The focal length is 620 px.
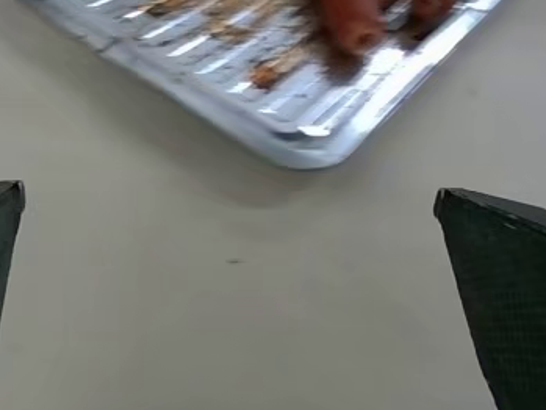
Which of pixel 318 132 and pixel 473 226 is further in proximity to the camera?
pixel 318 132

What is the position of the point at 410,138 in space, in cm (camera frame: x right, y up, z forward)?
(4.1, 2.0, 19.3)

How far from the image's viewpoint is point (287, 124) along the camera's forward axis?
180 mm

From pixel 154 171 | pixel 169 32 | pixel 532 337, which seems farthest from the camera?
pixel 169 32

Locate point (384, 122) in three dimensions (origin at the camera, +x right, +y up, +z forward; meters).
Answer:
(0.032, 0.024, 0.186)

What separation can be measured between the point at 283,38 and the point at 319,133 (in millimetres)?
48

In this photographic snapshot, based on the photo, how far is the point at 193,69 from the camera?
0.187 m

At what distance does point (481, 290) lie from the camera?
0.093m

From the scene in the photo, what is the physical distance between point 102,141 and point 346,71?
0.280ft

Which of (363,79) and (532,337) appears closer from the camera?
(532,337)

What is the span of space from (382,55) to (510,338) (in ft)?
0.479

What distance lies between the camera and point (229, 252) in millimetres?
152

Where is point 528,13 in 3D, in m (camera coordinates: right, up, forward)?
(0.101, 0.077, 0.257)

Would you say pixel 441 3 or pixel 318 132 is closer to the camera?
pixel 318 132

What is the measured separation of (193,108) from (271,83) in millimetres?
28

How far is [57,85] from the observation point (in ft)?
0.574

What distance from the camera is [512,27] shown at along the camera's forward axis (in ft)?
0.813

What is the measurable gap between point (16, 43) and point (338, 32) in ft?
0.345

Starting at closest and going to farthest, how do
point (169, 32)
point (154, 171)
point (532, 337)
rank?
point (532, 337)
point (154, 171)
point (169, 32)

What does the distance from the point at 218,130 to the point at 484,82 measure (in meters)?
0.101

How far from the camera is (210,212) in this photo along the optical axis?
0.158m

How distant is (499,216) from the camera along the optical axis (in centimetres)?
8.9

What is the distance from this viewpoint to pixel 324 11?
21.5cm
